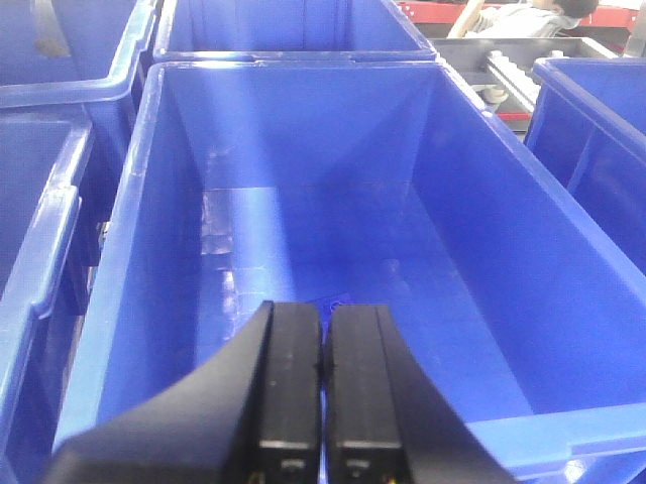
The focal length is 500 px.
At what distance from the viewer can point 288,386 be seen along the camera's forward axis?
0.09 meters

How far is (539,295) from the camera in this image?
416mm

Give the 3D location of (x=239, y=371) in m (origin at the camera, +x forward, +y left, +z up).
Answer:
(0.086, 0.012, -0.026)

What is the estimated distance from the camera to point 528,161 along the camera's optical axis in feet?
1.44

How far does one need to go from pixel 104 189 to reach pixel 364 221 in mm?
303

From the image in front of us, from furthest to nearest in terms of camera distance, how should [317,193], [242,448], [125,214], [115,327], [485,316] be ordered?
[317,193]
[485,316]
[125,214]
[115,327]
[242,448]

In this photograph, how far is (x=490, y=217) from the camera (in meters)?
0.49

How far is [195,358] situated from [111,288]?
0.566ft

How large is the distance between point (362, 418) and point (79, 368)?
0.734ft

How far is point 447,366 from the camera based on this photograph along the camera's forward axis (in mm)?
462

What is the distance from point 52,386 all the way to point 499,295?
378mm

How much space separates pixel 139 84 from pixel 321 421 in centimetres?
51.2

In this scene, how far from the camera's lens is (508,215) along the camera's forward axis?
18.10 inches

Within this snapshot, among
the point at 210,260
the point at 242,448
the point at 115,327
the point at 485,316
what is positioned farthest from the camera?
the point at 210,260

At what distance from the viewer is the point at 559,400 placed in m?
0.39

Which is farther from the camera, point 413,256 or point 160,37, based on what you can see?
point 160,37

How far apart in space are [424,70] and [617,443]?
46.0 cm

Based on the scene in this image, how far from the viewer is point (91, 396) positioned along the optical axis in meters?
0.25

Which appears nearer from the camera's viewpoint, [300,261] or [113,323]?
[113,323]

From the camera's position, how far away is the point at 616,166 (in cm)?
50.2

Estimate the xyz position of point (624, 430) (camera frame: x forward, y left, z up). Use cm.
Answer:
(25.1, -15.7, -10.6)

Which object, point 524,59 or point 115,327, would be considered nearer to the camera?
point 115,327

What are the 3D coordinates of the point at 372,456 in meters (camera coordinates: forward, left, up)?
(0.071, -0.009, -0.033)
